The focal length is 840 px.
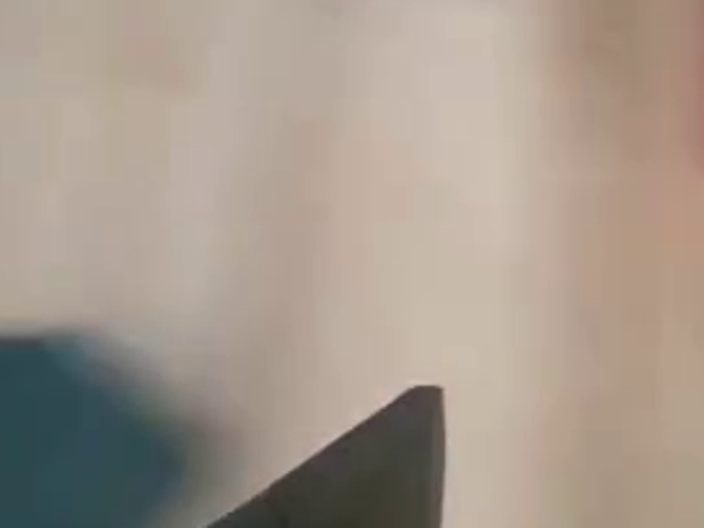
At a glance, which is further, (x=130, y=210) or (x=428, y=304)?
(x=130, y=210)

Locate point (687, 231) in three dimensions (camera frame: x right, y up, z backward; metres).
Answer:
(0.121, 0.012, -0.288)

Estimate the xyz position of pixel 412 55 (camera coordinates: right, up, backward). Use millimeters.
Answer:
(25, 83, -338)

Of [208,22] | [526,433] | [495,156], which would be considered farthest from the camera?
[208,22]

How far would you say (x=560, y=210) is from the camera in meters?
0.30

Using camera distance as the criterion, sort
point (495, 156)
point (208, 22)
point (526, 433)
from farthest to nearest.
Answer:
1. point (208, 22)
2. point (495, 156)
3. point (526, 433)

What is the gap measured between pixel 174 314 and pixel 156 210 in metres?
0.04

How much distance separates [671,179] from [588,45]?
6.7 cm

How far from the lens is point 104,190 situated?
0.34 metres

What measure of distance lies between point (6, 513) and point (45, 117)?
0.15 metres

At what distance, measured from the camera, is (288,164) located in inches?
12.95

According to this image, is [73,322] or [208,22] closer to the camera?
[73,322]

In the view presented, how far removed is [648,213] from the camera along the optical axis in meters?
0.29

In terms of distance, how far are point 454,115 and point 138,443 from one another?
0.530ft

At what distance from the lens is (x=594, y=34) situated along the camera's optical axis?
326mm

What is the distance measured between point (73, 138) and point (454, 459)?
19.3 cm

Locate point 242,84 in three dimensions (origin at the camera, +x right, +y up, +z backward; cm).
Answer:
(-4.0, 7.0, -34.7)

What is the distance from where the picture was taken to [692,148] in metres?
0.30

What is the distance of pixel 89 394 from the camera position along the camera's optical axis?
0.31m

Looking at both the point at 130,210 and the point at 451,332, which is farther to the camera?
the point at 130,210

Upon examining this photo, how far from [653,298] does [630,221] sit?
0.101ft

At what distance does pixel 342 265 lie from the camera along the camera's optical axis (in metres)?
0.31

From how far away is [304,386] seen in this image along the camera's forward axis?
0.966 feet
